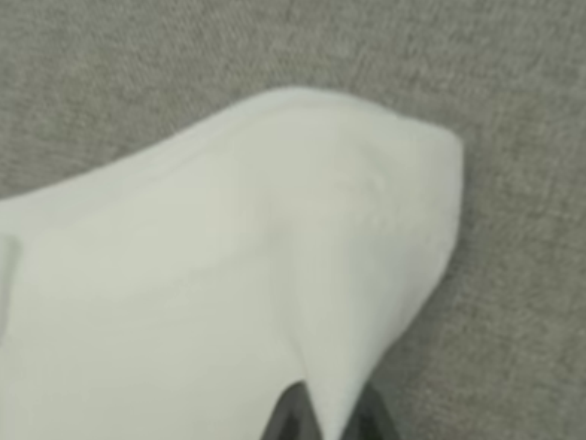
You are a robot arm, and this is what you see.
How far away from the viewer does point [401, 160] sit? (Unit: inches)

4.4 inches

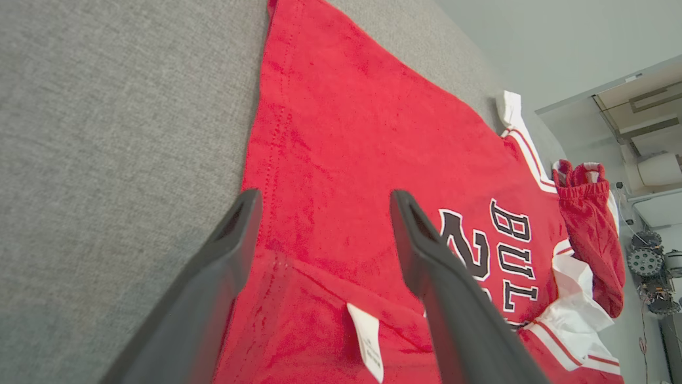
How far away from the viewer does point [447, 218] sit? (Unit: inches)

9.4 inches

